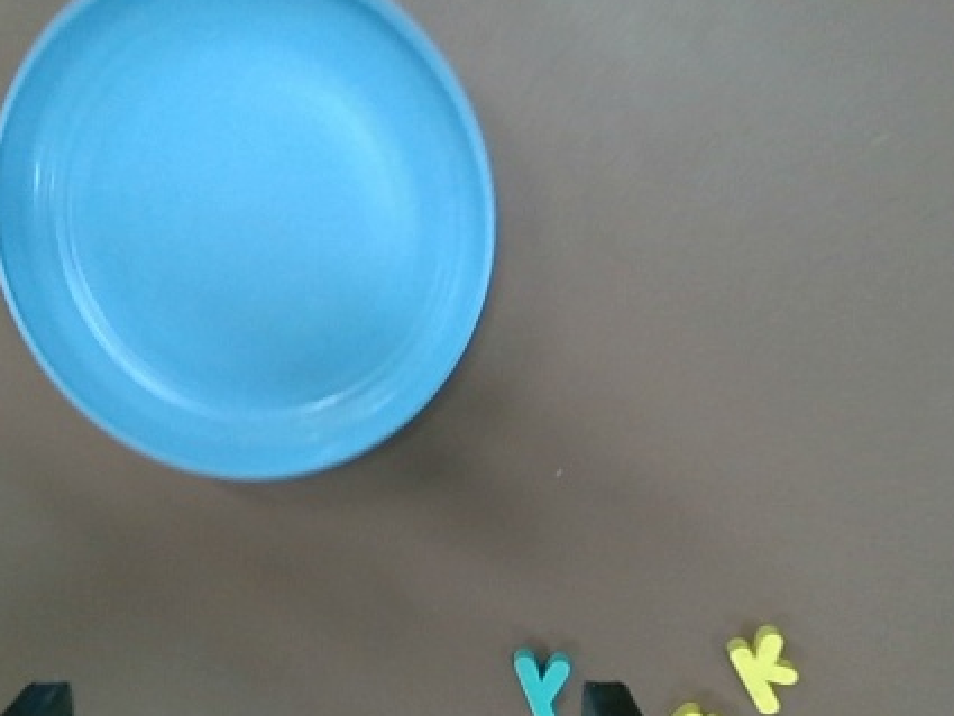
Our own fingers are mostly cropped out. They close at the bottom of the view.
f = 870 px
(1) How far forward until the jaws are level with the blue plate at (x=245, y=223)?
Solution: 19.3cm
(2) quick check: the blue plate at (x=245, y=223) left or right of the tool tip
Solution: left
